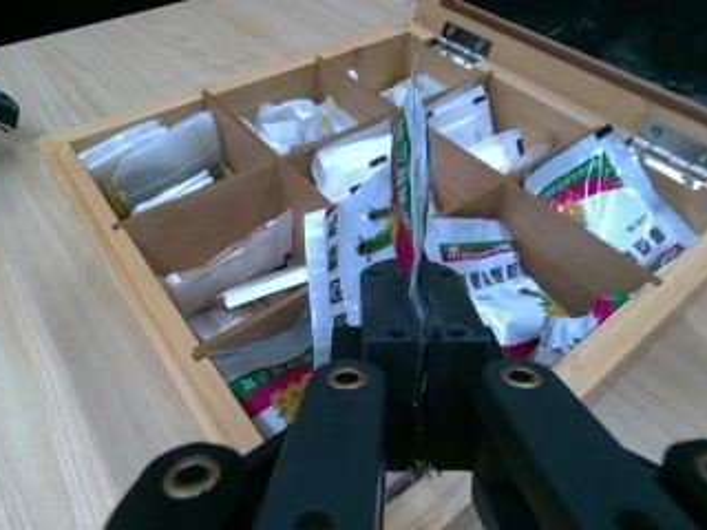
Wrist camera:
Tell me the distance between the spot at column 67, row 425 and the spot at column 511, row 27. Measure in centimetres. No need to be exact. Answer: 30 cm
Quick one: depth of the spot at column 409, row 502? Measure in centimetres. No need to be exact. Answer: 12 cm
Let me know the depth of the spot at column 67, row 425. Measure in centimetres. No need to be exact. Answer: 21 cm
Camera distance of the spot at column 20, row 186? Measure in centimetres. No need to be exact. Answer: 31 cm
